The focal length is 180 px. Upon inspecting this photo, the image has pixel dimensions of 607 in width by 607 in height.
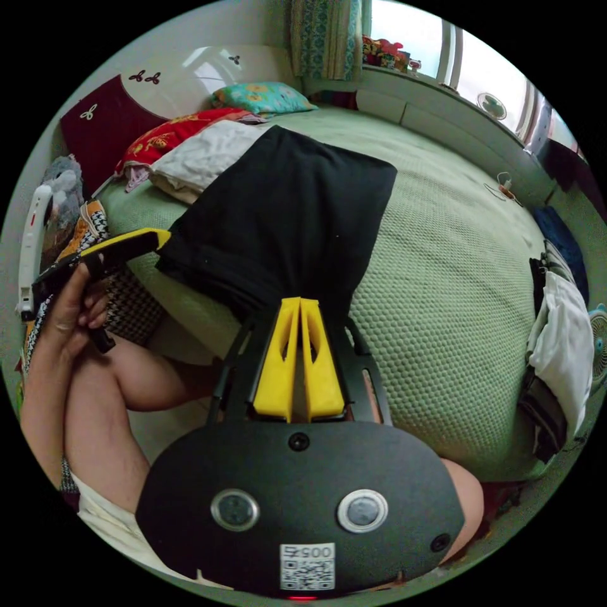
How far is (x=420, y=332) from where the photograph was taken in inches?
7.25

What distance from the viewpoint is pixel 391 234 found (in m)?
0.246

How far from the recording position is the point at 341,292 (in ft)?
0.668

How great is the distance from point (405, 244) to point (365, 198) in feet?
0.354

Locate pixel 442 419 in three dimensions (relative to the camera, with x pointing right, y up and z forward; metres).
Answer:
(0.161, -0.132, 0.148)

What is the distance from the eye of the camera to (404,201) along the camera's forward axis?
28.2 centimetres

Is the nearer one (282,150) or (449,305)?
(449,305)

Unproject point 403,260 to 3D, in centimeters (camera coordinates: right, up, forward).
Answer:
(13.9, 6.7, 22.6)

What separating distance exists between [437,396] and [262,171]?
0.455 meters

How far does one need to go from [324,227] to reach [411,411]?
260 mm

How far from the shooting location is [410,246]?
23.7 cm

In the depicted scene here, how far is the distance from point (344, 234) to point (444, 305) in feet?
0.557

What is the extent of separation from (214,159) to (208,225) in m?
0.215

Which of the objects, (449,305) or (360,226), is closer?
(449,305)

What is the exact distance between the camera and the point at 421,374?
168 mm

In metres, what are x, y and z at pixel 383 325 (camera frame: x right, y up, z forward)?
(0.088, -0.021, 0.190)

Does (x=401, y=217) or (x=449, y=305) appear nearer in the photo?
(x=449, y=305)

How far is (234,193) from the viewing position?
25.9 centimetres

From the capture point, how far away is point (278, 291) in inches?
8.31

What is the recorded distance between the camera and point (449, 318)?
18.8cm

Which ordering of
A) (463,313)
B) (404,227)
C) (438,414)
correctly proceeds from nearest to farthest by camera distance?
(438,414) → (463,313) → (404,227)

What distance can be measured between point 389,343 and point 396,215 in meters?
0.222

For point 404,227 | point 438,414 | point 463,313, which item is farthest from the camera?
point 404,227
